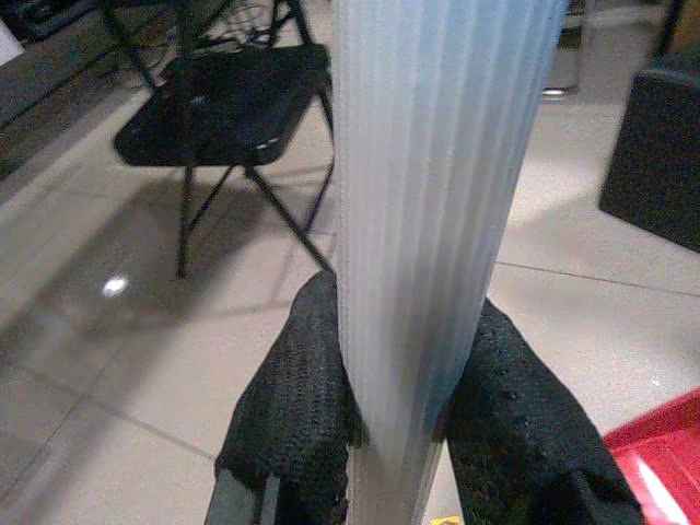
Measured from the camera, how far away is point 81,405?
876 mm

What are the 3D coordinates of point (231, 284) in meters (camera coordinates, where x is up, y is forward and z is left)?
(-0.052, 0.986, 0.273)

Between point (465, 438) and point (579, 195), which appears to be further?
point (579, 195)

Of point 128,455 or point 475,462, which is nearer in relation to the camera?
point 475,462

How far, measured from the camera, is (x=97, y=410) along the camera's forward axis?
0.86 m

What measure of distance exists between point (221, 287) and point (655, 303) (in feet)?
2.80

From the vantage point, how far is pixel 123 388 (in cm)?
87.9

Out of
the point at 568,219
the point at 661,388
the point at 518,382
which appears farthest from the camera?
the point at 568,219

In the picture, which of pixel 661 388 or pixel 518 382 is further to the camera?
pixel 661 388

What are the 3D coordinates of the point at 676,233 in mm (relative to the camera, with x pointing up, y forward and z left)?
(52, 822, -599)

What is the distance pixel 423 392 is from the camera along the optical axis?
0.07 metres

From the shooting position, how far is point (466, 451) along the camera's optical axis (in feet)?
0.22

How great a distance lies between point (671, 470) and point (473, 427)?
28.42 inches

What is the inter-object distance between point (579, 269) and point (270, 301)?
61.5cm

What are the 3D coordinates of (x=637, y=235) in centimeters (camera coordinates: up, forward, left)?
(5.0, 86.4, -55.3)

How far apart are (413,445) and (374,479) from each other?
1.4cm

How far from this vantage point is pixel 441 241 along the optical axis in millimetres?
54

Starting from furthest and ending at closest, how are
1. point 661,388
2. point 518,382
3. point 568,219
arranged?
point 568,219
point 661,388
point 518,382

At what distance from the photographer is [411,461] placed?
0.250 ft

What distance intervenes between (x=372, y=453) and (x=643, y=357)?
81.4 cm

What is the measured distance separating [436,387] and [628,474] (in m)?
0.72

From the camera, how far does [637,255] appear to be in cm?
83.9

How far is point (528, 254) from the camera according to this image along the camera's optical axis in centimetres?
88.4
